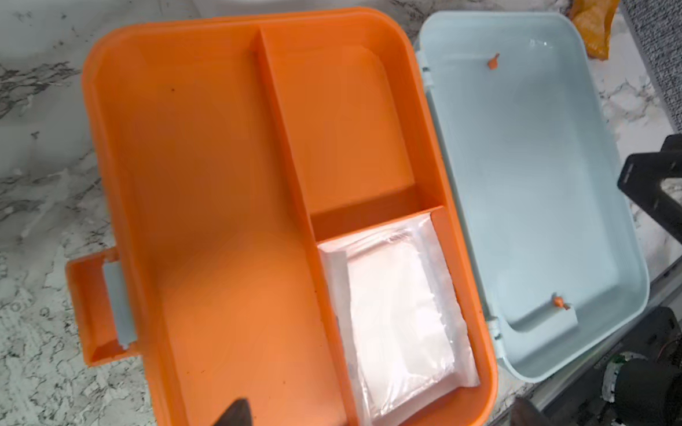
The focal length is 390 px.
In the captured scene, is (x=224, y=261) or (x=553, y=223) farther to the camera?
(x=553, y=223)

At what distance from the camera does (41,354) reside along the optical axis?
26.3cm

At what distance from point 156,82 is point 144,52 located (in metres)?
0.01

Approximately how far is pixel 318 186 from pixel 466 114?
0.367 ft

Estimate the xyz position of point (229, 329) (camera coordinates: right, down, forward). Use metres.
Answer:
(-0.052, 0.052, 0.191)

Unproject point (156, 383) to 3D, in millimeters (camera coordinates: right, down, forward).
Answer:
(-72, 63, 162)

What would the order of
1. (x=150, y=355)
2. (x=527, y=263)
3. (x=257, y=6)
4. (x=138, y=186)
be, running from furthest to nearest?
(x=527, y=263), (x=257, y=6), (x=138, y=186), (x=150, y=355)

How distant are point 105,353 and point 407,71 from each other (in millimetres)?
193

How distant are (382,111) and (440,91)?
4.1cm

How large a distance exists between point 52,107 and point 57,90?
12 mm

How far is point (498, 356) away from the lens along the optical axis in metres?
0.21

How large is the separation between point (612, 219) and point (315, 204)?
0.24 metres

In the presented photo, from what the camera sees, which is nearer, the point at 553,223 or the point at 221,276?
the point at 221,276

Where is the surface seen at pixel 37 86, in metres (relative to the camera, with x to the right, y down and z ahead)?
(-0.202, -0.080, 0.276)

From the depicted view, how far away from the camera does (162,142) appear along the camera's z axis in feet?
0.63

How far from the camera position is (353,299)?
201mm

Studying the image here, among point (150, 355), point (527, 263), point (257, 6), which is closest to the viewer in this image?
point (150, 355)

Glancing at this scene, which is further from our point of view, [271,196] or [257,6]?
[257,6]

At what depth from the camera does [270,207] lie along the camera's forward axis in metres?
0.20

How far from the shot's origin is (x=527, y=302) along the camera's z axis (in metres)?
0.26

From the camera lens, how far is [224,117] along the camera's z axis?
0.652ft

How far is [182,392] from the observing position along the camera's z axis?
185 mm

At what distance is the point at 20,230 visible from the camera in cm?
26.7
